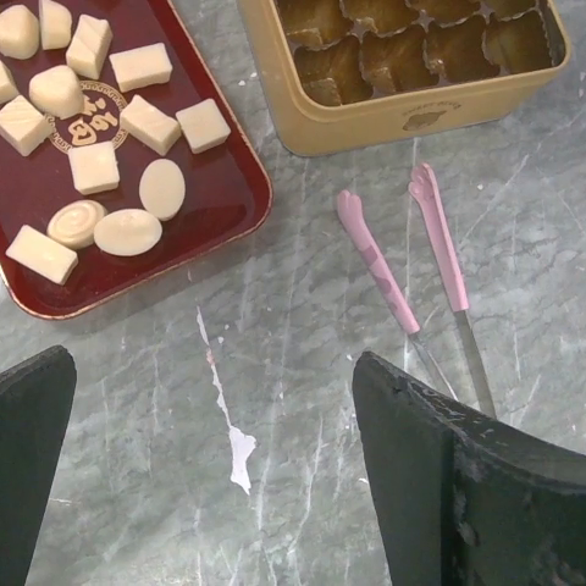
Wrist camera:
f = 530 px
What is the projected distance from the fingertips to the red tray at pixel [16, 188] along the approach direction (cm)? That'd be 18 centimeters.
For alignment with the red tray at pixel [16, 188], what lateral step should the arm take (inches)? 5 inches left to line up with the red tray at pixel [16, 188].
